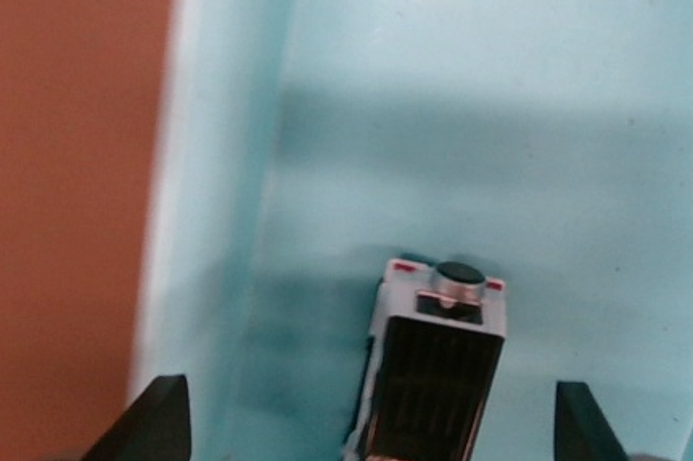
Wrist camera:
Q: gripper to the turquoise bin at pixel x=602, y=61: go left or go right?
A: right
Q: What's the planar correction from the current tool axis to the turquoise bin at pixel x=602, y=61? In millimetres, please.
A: 85 millimetres right; 92 millimetres up
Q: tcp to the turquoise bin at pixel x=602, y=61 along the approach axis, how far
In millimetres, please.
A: 96 millimetres
